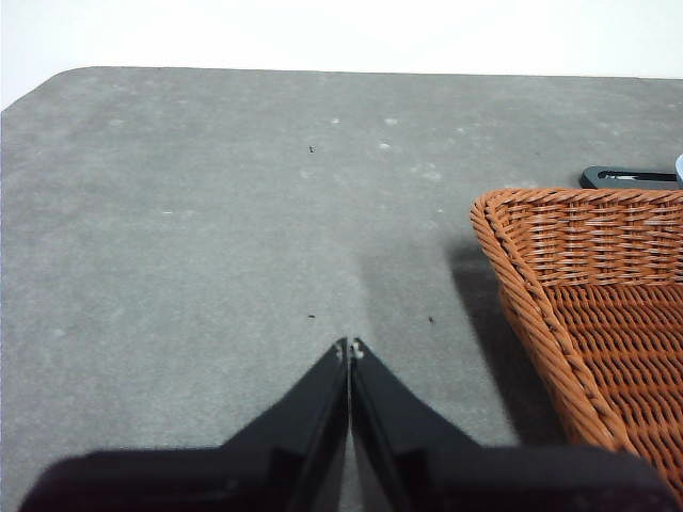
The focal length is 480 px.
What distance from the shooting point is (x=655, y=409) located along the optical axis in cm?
23.3

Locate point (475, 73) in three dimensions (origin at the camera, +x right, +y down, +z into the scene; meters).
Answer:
(0.193, -0.283, 0.748)

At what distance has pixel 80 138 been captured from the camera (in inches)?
19.32

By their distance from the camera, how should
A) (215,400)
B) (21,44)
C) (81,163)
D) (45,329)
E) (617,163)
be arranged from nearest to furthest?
(215,400) < (45,329) < (81,163) < (617,163) < (21,44)

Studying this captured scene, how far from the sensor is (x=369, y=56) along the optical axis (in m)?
0.721

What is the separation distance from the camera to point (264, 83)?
66.2 centimetres

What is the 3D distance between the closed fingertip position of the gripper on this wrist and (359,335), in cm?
15.1

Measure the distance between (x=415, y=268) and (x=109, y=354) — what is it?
0.196m

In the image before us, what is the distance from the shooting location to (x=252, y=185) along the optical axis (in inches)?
16.75

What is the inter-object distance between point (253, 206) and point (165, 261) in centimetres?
9.2

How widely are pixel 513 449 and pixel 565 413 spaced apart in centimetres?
15.0

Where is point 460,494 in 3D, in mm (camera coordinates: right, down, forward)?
(12, 25, 52)

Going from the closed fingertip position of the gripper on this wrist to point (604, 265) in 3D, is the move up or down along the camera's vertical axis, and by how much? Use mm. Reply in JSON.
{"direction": "up", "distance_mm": 22}

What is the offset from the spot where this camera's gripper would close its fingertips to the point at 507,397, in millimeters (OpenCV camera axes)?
(82, 46, 119)

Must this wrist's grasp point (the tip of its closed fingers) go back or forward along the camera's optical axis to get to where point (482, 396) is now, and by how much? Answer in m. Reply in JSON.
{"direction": "forward", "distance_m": 0.118}

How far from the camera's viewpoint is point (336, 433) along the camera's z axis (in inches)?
4.11

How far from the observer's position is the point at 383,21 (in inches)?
27.39

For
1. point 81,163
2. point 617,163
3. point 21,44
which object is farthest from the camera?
point 21,44

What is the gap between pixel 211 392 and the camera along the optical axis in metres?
0.246

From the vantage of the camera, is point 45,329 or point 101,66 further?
point 101,66

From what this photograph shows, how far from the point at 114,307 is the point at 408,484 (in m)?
0.273

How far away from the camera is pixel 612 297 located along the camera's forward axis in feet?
0.997

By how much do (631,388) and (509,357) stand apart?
6.0cm

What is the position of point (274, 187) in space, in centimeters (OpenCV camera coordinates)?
(-6.6, -6.1, 42.5)

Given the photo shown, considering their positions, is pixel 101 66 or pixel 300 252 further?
pixel 101 66

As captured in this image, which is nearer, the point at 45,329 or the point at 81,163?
the point at 45,329

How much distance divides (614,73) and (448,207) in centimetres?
54.6
